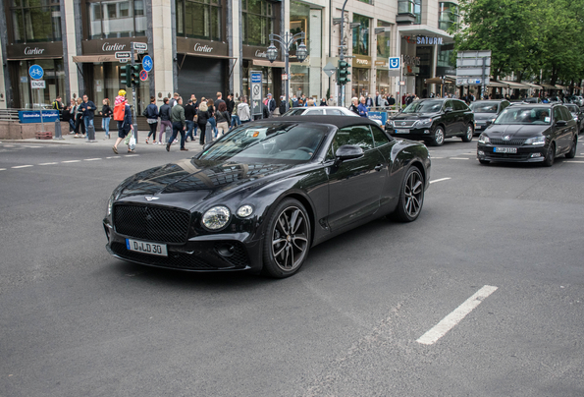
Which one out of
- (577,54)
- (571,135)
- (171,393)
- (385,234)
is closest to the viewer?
(171,393)

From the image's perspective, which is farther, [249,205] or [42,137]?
[42,137]

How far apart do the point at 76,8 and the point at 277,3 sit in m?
12.3

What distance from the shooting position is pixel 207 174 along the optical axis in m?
5.48

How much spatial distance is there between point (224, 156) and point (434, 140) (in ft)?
53.1

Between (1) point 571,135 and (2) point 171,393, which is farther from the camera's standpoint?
(1) point 571,135

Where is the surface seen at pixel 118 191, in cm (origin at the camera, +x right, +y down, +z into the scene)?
(-168, -7, 544)

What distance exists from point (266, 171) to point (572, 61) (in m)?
67.2

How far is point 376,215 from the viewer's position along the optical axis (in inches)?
269

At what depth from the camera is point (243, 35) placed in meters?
33.2

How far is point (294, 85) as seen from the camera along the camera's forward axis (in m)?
39.4

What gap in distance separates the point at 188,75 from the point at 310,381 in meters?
28.7

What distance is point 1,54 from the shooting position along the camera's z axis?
1315 inches

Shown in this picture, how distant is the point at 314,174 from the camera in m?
5.64

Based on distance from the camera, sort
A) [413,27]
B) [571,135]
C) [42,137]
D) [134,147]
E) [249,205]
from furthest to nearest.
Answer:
[413,27], [42,137], [134,147], [571,135], [249,205]

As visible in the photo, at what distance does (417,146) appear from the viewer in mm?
7837

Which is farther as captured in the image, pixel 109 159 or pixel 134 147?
pixel 134 147

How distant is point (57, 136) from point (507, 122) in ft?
60.4

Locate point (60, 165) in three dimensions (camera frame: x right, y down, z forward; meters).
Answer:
(-6.06, -0.86, 14.70)

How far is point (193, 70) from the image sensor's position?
30557 mm

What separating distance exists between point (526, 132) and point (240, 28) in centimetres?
2203

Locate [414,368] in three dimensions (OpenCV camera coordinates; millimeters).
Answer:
(759, 1047, 3464)

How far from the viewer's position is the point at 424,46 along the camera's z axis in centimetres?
5825
